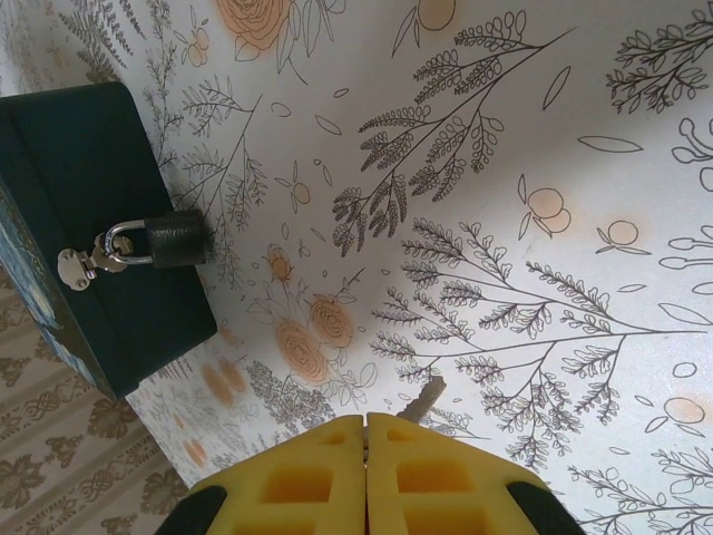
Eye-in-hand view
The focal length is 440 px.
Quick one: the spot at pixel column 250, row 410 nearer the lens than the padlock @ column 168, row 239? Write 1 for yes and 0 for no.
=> 0
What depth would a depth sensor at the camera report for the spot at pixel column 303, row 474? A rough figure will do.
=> From where the picture was taken, the spot at pixel column 303, row 474 is about 7 centimetres away.
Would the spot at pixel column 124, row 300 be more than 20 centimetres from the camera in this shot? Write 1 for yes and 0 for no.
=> 1
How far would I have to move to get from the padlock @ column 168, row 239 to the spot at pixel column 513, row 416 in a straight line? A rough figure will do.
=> The Euclidean distance from the padlock @ column 168, row 239 to the spot at pixel column 513, row 416 measures 19 centimetres.
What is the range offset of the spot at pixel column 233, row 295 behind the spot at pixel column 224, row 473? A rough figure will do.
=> The extra depth of the spot at pixel column 233, row 295 over the spot at pixel column 224, row 473 is 20 centimetres.
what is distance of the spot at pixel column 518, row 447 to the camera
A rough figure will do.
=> The spot at pixel column 518, row 447 sits 17 centimetres from the camera.
